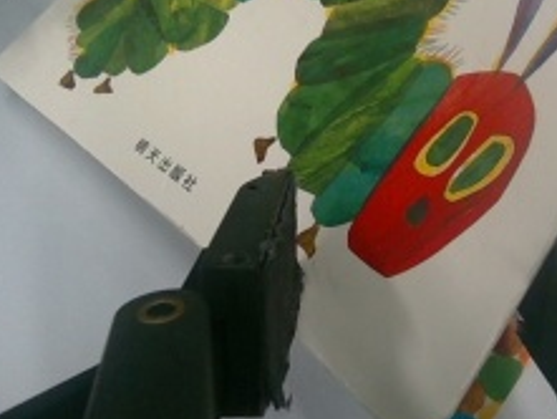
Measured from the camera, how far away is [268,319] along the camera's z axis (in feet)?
0.247

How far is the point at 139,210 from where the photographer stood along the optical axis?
166 mm

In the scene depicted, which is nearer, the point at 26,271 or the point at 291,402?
the point at 291,402

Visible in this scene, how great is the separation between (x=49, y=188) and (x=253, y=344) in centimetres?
12.5

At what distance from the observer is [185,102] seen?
0.152 m

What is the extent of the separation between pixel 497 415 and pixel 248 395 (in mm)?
73

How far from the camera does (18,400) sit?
0.497 ft

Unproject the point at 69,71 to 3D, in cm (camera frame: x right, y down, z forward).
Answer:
(-6.5, -4.4, 18.1)

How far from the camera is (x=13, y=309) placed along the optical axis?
16.3 centimetres

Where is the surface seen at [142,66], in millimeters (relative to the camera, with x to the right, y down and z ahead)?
(-40, -42, 167)

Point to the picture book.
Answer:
[364, 71]

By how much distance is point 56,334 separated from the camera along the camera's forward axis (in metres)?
0.156

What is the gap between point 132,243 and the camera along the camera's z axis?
16.2 cm

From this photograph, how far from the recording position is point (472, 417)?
0.397ft

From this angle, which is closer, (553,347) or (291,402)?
(553,347)

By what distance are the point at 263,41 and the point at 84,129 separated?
6.3 cm

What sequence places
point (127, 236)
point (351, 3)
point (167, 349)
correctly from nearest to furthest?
point (167, 349)
point (351, 3)
point (127, 236)
